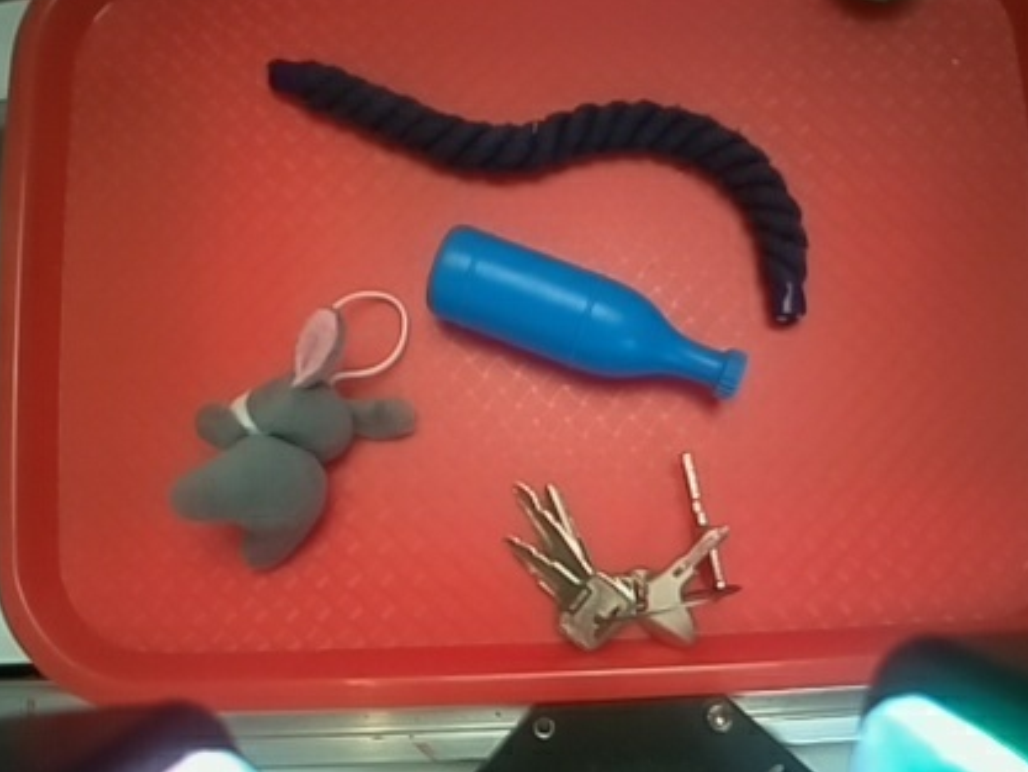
* **the blue bottle near <580, 314> → the silver keys near <592, 610> length:** 10 cm
* **the grey plush rabbit near <272, 469> → the red tray near <565, 213> length:** 14 cm
* **length estimate for the blue bottle near <580, 314>:** 11 cm
* **true width of the blue bottle near <580, 314>:** 3 cm
